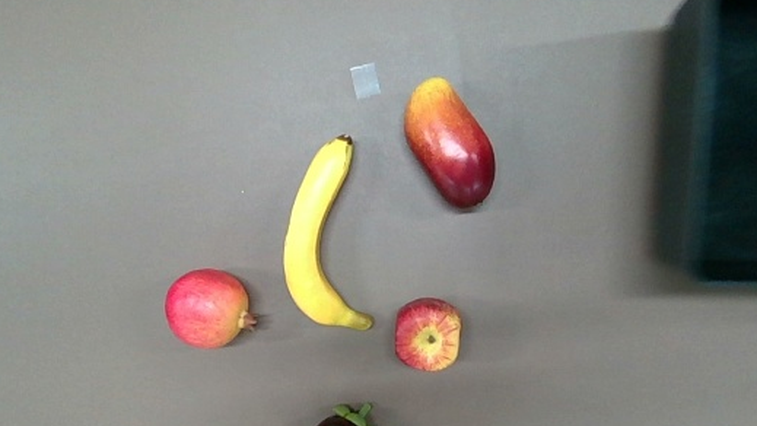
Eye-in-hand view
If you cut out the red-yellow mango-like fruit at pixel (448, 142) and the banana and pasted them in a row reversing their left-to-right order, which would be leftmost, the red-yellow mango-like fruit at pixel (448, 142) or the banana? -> the red-yellow mango-like fruit
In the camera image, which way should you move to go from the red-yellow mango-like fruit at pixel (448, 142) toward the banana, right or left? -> left
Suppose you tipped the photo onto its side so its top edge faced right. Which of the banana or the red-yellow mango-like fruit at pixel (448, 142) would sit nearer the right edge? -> the red-yellow mango-like fruit
